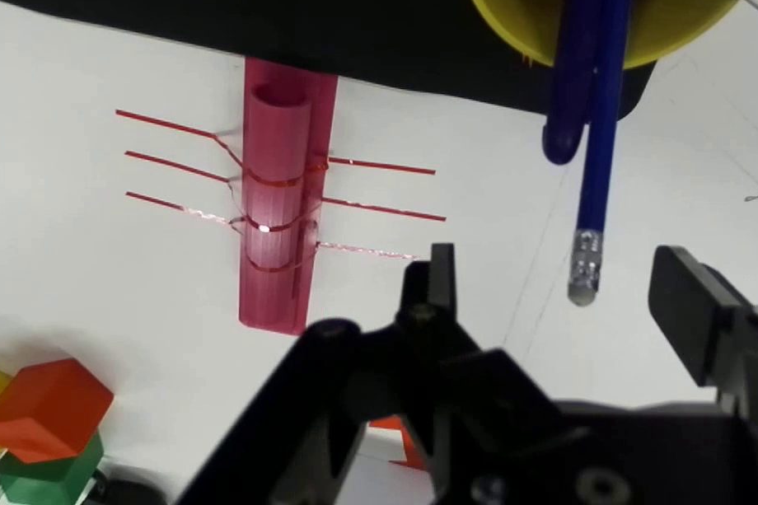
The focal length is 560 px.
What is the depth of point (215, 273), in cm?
35.4
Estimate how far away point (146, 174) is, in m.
0.31
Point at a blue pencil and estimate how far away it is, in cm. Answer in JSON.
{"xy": [605, 94], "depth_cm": 14.6}
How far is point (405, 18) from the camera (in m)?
0.25
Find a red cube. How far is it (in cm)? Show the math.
Location: (41, 421)
Edge pixels: (10, 382), (88, 442)
Size in pixels = sqrt((88 - 10)^2 + (442 - 382)^2) = 98 px
Actual size: about 7.1 cm
Distance = focal length * actual size / size in pixels = 560 * 7.1 / 98 = 40.6 cm
